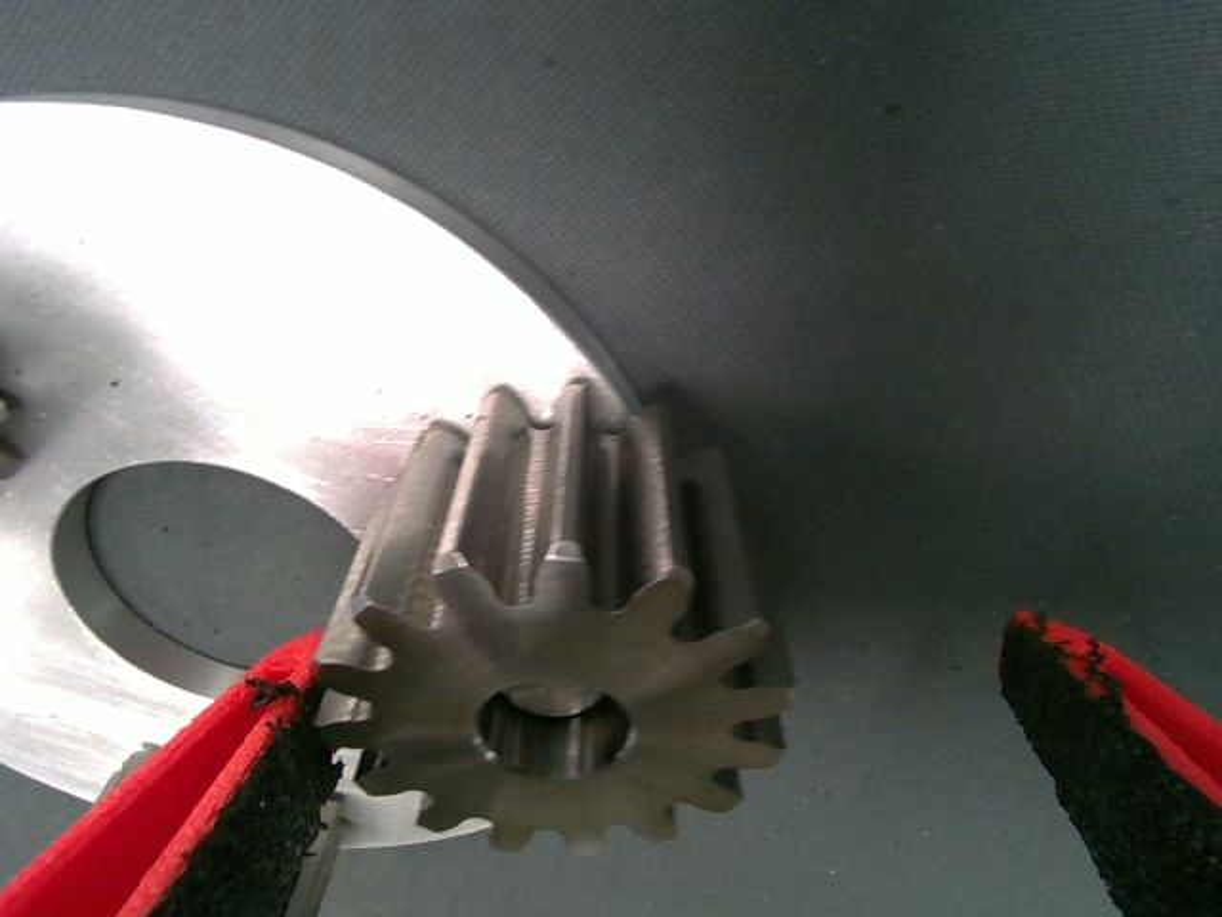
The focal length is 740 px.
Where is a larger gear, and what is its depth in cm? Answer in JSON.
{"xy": [527, 663], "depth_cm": 7.0}
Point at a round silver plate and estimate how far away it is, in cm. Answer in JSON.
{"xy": [231, 295], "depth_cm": 8.5}
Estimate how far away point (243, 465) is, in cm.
9.8
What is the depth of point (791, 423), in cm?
10.2
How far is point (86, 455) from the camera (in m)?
0.097
